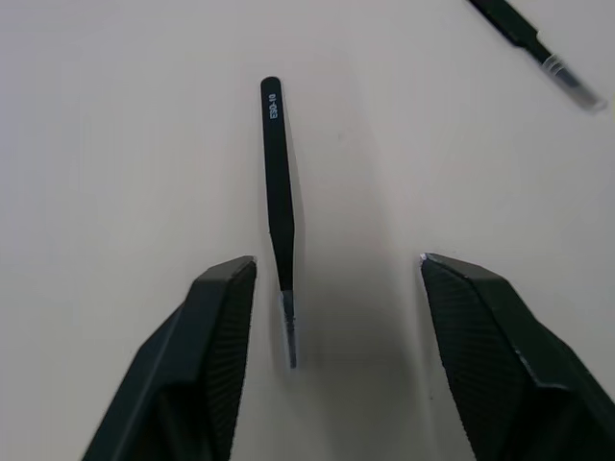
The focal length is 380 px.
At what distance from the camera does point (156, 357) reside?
61 millimetres

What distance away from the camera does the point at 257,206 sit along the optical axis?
13.3cm

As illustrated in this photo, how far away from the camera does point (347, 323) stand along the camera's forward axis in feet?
0.362

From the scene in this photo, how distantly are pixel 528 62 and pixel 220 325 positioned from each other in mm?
153

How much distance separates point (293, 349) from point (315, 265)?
0.026 metres

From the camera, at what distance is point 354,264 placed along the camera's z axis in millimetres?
118

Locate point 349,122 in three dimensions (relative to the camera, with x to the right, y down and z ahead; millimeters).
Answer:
(16, -40, 143)

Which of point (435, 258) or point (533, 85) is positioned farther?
point (533, 85)

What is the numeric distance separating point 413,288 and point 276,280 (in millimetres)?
42

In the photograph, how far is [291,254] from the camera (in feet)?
0.386

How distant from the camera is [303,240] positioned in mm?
124

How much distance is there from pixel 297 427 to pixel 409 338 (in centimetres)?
3.9

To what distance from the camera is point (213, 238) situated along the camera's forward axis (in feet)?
0.427

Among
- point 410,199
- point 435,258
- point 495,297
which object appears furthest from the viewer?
point 410,199

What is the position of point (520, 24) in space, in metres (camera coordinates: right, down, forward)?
(0.083, -0.080, 0.147)

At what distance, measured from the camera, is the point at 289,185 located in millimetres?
128

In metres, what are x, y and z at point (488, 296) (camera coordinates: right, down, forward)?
(0.033, 0.012, 0.069)

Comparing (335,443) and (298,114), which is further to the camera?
(298,114)

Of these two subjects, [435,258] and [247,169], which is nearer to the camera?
[435,258]

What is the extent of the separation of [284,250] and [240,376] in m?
0.048

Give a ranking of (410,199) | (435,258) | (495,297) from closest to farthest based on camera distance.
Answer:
(495,297) → (435,258) → (410,199)

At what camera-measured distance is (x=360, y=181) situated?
13.1 centimetres
